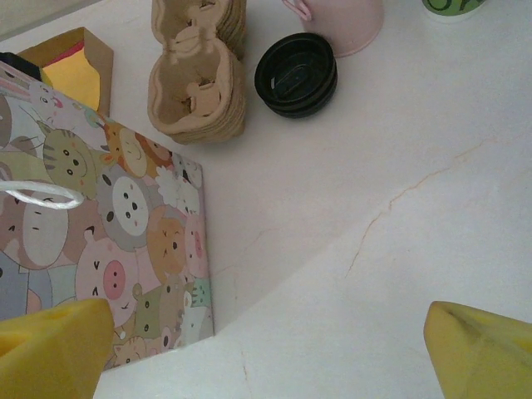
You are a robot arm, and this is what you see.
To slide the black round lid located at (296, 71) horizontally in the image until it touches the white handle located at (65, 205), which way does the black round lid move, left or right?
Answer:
Left.
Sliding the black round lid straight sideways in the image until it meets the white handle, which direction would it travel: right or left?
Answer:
Left.
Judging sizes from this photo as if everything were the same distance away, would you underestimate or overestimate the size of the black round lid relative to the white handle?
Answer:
Underestimate.
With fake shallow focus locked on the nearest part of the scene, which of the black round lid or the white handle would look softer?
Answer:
The black round lid.
